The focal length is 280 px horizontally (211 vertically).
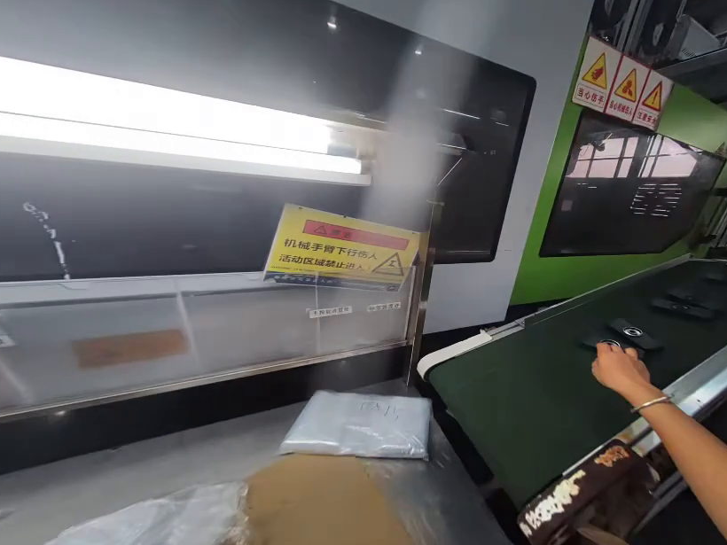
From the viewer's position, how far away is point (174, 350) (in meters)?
0.707

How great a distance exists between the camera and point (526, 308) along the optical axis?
2.910ft

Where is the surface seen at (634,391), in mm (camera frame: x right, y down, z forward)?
(368, 223, 314)

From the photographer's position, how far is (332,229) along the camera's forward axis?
0.611 meters

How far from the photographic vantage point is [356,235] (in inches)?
24.67

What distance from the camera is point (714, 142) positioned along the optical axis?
758 millimetres

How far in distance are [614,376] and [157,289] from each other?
0.785 metres

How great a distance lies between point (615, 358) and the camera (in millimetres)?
362

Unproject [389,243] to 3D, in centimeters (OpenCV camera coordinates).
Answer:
(5.9, -8.8, 65.1)

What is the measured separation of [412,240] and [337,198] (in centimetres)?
30.5

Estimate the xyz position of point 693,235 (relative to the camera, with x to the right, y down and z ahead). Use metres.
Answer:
(1.641, -0.244, 1.018)

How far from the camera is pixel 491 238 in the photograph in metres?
0.729

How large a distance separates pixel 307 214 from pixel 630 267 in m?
1.176

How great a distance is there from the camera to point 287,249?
615 millimetres

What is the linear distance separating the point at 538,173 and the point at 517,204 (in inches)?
4.82

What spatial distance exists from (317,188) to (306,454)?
85.1 cm

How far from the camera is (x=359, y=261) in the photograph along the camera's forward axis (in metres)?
0.656

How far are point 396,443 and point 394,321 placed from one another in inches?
13.68
